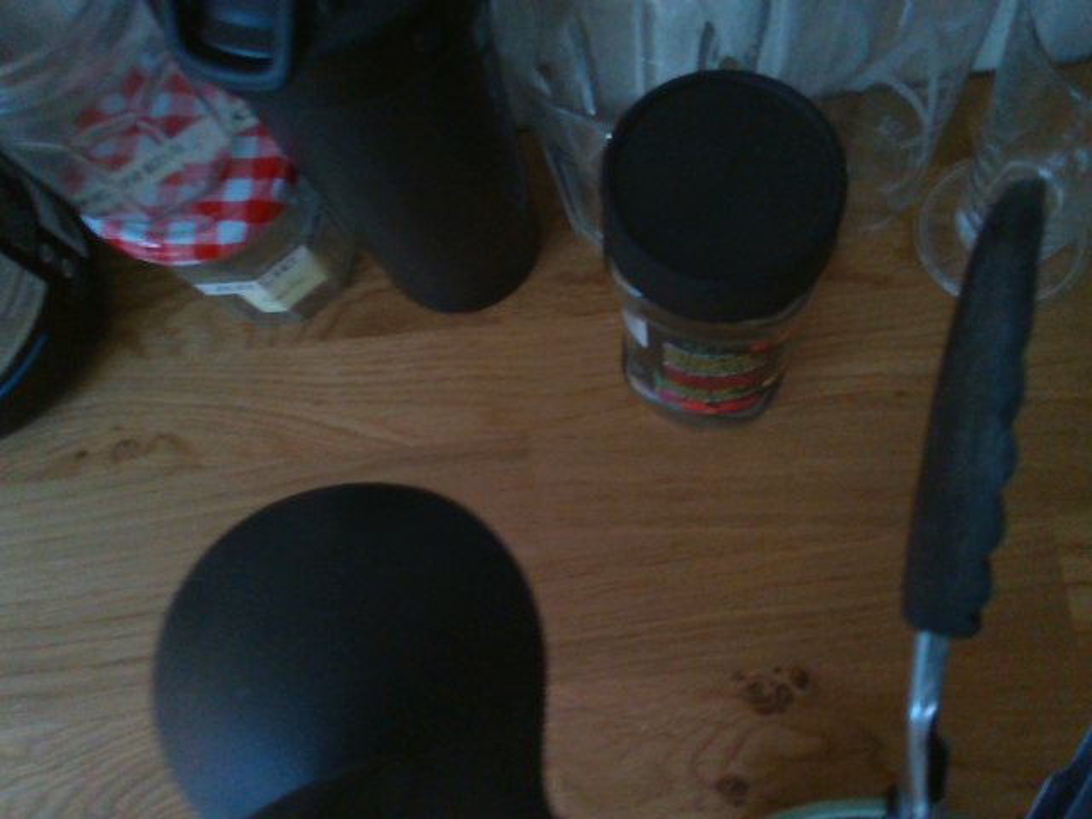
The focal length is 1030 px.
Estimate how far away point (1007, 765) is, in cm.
38.6
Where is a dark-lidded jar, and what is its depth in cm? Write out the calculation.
Location: (722, 166)
Endpoints: (604, 246), (833, 246)
Apparent size = 833 - 604 = 229 px
Physical size: about 6.1 cm
Depth = focal length * physical size / apparent size = 1030 * 6.1 / 229 = 27.4 cm
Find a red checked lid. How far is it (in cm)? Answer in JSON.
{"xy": [222, 222], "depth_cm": 36.1}
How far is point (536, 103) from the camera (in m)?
0.363
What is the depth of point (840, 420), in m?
0.424
